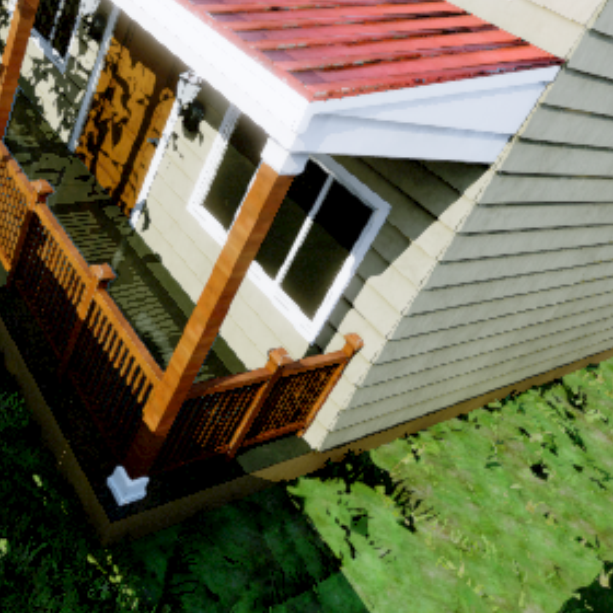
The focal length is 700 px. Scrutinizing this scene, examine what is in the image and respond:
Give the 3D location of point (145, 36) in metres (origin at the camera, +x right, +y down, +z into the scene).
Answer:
(-1.75, -2.96, 7.13)

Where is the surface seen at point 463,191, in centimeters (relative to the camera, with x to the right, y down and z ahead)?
(103, -82, 491)

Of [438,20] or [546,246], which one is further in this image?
[546,246]

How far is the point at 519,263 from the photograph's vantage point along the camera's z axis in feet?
20.3

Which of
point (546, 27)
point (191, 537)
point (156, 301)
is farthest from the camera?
point (156, 301)

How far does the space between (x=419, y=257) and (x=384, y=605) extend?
2.62 meters

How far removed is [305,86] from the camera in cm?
309

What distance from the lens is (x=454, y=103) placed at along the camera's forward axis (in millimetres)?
3910

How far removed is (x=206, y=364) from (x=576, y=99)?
360cm

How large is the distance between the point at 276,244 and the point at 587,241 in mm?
2923

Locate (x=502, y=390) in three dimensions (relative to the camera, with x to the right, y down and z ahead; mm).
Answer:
(2160, 878, 8691)

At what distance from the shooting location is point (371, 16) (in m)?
4.10

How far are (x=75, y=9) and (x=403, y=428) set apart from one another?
6.17 metres

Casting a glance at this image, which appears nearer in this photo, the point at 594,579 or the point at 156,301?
the point at 156,301

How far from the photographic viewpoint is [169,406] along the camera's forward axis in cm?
438

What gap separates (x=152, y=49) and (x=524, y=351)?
16.8 feet

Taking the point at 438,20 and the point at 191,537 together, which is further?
the point at 191,537

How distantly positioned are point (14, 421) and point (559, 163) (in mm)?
4494

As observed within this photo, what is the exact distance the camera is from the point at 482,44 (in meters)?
4.20

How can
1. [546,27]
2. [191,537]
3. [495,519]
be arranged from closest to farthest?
[546,27] < [191,537] < [495,519]

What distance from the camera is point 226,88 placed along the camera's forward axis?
352 cm

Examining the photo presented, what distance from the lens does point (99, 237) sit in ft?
23.2

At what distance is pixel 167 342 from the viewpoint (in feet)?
20.6
